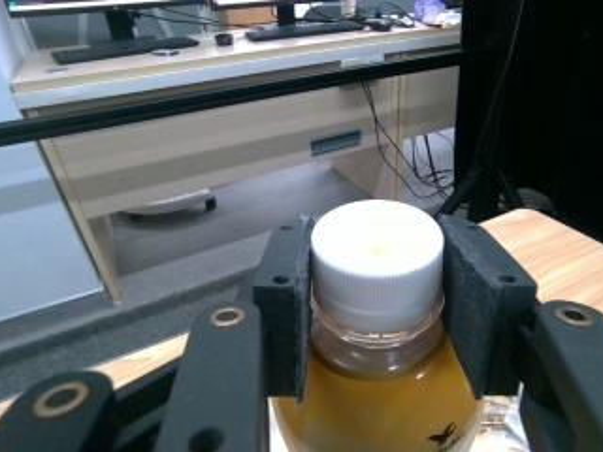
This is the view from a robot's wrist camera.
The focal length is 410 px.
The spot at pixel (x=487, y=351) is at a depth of 7.2 cm.
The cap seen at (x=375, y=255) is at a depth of 8.4 cm.
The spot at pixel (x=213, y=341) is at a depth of 6.3 cm.
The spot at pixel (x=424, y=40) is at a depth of 141.3 cm.
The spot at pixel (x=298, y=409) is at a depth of 9.0 cm.
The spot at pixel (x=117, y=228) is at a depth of 188.4 cm.
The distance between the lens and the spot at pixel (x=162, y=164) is 133.9 cm.
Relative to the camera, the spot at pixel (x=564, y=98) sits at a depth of 137.4 cm.
